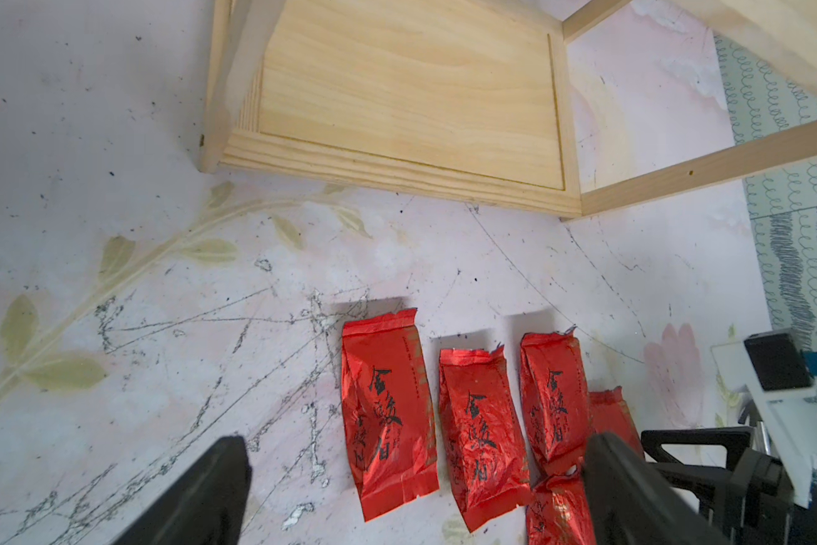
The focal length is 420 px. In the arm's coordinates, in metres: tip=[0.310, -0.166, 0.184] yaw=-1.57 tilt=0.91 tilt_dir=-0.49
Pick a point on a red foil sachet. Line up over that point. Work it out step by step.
Red foil sachet: at (556, 406)
Going straight down, the gripper lands at: (262, 401)
Error right in the picture ≈ 0.206 m
Error up in the picture ≈ -0.011 m
Picture right, in the arm's axes = (cos(yaw), sin(yaw)) = (cos(-1.57), sin(-1.57)) = (0.001, -1.000)
Picture up, in the arm's axes = (-sin(yaw), cos(yaw)) = (1.000, 0.001)
Move = error right × picture right + error up × picture up = 0.206 × (0.001, -1.000) + (-0.011) × (1.000, 0.001) = (-0.011, -0.206) m
New position = tip + move = (0.310, -0.166) + (-0.011, -0.206) = (0.299, -0.372) m
Length of the move = √((-0.011)² + (-0.206)²) = 0.206 m
Lined up before moving (within 0.02 m)? 0.206 ≥ 0.02, so no
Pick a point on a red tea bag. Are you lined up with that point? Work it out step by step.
Red tea bag: at (384, 382)
Going straight down, the gripper lands at: (262, 401)
Error right in the picture ≈ 0.064 m
Error up in the picture ≈ 0.008 m
Picture right, in the arm's axes = (cos(yaw), sin(yaw)) = (cos(-1.57), sin(-1.57)) = (0.001, -1.000)
Picture up, in the arm's axes = (-sin(yaw), cos(yaw)) = (1.000, 0.001)
Move = error right × picture right + error up × picture up = 0.064 × (0.001, -1.000) + 0.008 × (1.000, 0.001) = (0.008, -0.064) m
New position = tip + move = (0.310, -0.166) + (0.008, -0.064) = (0.318, -0.230) m
Length of the move = √(0.008² + (-0.064)²) = 0.064 m
Lined up (within 0.02 m)? 0.064 ≥ 0.02, so no
